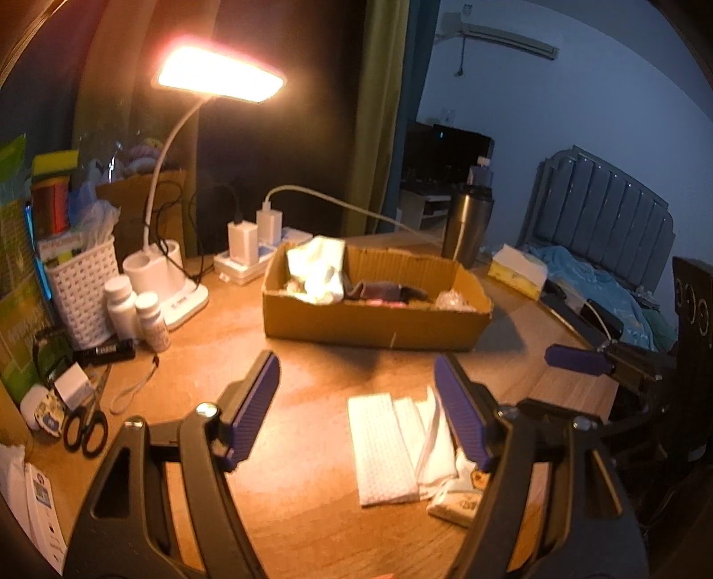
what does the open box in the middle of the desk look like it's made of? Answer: brown cardboard
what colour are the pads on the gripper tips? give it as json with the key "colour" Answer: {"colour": "blue"}
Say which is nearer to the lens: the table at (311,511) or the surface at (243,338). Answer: It's the table at (311,511).
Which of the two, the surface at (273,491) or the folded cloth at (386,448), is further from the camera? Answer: The folded cloth at (386,448) is further away.
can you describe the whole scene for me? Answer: a wooden desk is lit by a bright lamp, with an open box of odds and ends in the middle and bottles, scissors and a woven basket on the left. two dark gripper arms reach in from the front near some folded white cloths. behind the desk there's a dim room with a bed and an air conditioner on the wall.
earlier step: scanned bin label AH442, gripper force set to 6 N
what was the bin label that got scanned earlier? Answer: AH442
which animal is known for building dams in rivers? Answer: the beaver
